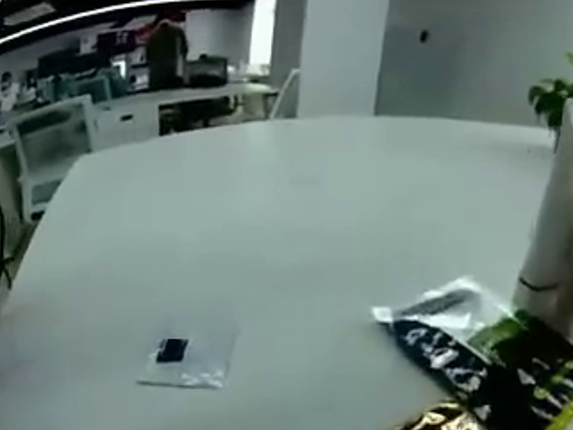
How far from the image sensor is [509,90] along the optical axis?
2.440 meters

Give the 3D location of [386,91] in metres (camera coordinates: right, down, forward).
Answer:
(0.928, -1.280, 3.632)

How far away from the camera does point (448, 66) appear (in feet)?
9.579

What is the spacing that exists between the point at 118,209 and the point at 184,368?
367 millimetres

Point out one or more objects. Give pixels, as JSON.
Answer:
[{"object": "small clear packet", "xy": [184, 357]}]

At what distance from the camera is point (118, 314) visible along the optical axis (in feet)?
0.990

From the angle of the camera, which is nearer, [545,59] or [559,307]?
[559,307]

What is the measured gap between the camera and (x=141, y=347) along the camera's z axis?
263 mm

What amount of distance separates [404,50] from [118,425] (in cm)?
377.8

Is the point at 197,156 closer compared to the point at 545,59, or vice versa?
the point at 197,156

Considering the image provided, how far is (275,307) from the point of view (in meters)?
0.299

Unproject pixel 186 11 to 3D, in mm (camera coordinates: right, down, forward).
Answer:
(-1763, -3186, 5181)

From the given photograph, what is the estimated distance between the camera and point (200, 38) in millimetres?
5464

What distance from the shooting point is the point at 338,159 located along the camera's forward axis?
2.339 ft

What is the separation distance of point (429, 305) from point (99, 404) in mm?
265

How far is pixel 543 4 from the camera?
2.027m

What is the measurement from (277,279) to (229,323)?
7.0cm

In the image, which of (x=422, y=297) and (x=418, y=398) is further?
(x=422, y=297)
